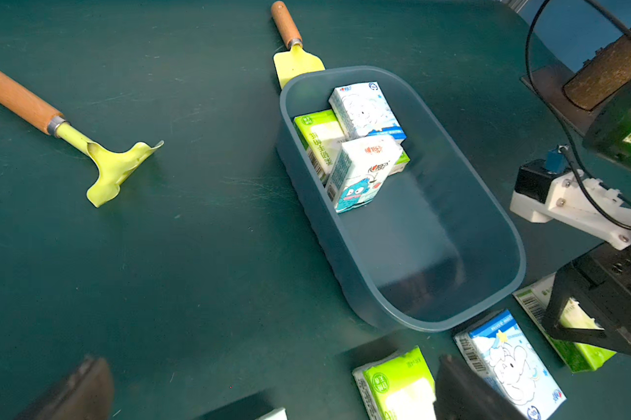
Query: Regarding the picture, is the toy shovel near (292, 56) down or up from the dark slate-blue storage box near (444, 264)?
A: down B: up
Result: B
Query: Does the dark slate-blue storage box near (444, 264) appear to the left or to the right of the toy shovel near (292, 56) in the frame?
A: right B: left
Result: A
